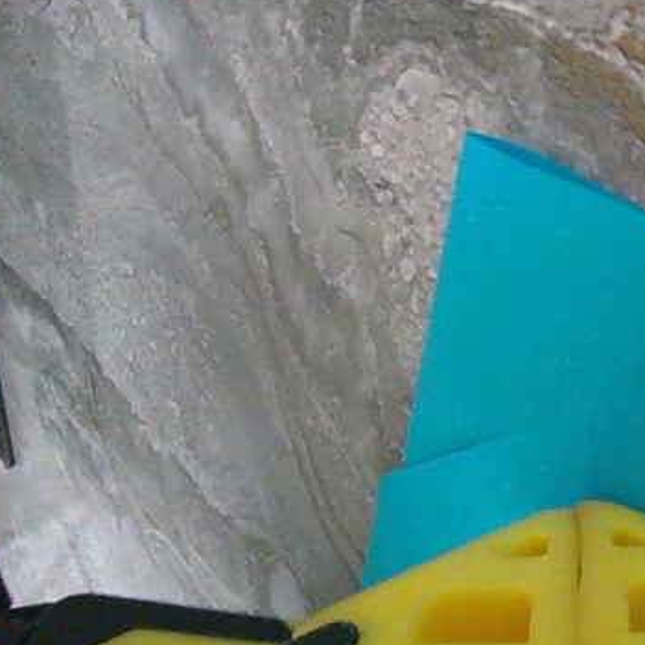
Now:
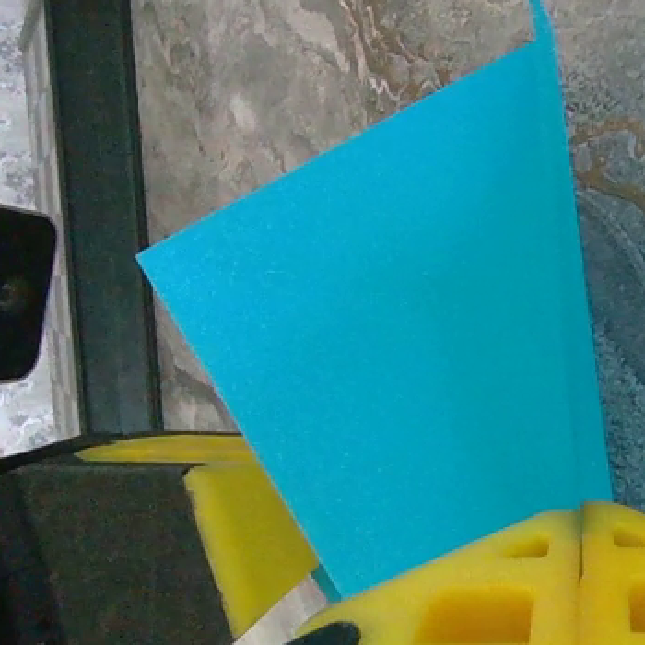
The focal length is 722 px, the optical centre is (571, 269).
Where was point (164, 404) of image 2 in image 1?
out of view
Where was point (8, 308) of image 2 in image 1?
moved
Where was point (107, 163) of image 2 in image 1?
out of view
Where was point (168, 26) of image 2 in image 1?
out of view
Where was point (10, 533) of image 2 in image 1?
out of view
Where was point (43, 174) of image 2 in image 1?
out of view
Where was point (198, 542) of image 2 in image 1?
out of view
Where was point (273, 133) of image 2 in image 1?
out of view
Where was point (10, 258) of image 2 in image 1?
out of view
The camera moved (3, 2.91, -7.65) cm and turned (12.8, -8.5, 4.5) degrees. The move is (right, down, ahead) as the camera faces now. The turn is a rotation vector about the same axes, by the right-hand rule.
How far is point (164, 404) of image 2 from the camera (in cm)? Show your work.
In image 1: out of view, so can't triangulate
Estimated depth ≈ 44.3 cm
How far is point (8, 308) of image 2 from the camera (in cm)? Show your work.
In image 1: it moved, so can't triangulate
Estimated depth ≈ 17.4 cm
